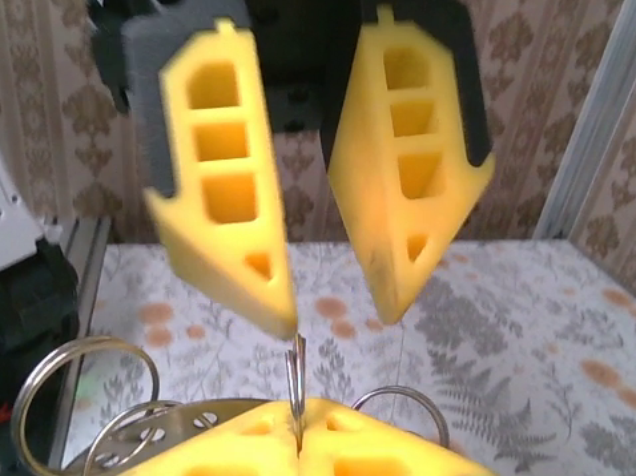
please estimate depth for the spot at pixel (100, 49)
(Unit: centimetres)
around 13.4 cm
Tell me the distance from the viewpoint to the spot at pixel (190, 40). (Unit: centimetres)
around 10.7 cm
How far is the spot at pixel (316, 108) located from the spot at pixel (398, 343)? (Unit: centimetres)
around 46.0 cm
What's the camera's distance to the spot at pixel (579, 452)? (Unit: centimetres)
around 48.8 cm
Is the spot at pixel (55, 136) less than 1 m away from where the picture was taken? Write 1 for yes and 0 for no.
1
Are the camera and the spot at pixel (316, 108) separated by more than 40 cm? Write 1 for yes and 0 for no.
0
